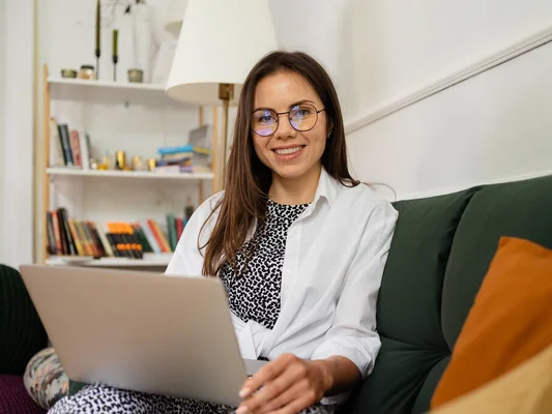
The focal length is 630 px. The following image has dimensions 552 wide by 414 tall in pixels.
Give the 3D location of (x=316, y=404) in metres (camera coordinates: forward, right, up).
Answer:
(1.12, 0.07, -0.35)

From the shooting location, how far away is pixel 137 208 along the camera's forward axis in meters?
3.60

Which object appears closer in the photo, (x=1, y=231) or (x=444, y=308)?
(x=444, y=308)

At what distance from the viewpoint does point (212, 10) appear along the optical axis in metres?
2.15

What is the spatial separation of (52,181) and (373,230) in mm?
2557

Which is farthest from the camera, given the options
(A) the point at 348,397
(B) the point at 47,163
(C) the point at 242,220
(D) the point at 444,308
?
(B) the point at 47,163

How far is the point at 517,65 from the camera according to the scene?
1325 millimetres

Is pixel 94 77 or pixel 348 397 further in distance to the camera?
pixel 94 77

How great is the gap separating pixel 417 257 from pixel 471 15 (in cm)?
68

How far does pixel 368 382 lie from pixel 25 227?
106 inches

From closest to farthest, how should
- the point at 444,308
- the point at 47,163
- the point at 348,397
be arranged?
the point at 444,308
the point at 348,397
the point at 47,163

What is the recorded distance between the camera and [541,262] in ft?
2.28

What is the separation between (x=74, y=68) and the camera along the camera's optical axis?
11.6ft

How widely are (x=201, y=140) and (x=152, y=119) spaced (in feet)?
1.16

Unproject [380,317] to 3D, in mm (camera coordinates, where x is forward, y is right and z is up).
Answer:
(1285, 216, -227)

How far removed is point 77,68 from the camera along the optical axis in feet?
11.6

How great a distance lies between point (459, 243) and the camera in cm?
104

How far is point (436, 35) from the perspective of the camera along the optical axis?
5.46 ft

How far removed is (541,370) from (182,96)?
218 cm

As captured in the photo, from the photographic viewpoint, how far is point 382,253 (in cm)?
133

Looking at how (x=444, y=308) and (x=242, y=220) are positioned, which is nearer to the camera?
(x=444, y=308)

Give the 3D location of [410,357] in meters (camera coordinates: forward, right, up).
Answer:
(1.13, 0.24, -0.27)

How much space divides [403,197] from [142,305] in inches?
42.8
